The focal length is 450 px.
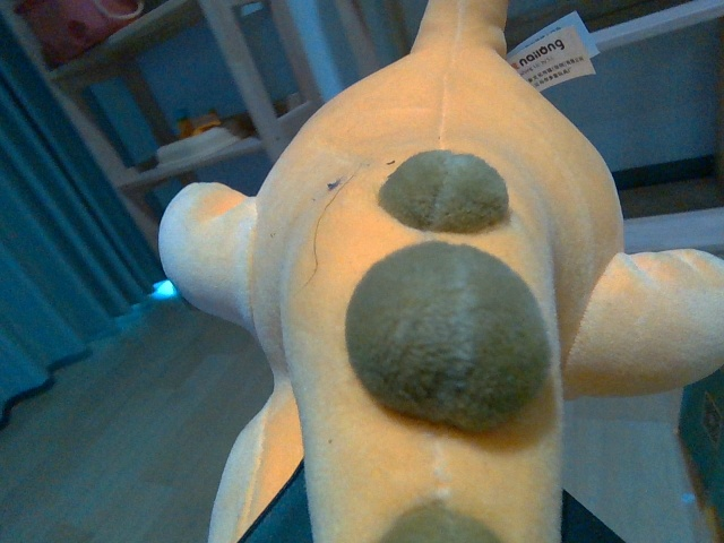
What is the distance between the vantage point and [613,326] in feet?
0.364

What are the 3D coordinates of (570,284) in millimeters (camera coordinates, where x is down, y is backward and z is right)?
(2, -108, 50)

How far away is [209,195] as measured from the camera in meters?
0.147

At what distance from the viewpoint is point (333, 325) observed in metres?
0.065

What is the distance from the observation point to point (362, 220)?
0.070 metres

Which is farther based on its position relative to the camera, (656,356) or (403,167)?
(656,356)

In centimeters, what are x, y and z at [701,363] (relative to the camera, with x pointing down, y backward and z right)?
(2.1, -10.7, 8.1)

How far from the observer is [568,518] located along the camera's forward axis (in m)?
0.061

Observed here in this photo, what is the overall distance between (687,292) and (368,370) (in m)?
0.094

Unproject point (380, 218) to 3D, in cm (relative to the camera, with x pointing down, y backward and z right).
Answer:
(-0.9, -7.0, 0.3)

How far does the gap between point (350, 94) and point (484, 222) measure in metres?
0.079

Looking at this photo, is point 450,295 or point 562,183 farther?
point 562,183

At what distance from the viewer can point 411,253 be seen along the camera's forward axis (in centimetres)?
6.1

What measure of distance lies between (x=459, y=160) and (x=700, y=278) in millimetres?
84

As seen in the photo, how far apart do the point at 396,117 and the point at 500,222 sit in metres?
0.053

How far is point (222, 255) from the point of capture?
0.127m

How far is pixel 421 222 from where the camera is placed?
0.218 feet

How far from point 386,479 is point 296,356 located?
0.022 meters

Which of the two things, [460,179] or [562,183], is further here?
[562,183]

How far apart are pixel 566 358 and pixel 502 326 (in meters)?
0.070

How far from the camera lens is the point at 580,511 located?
2.47 inches
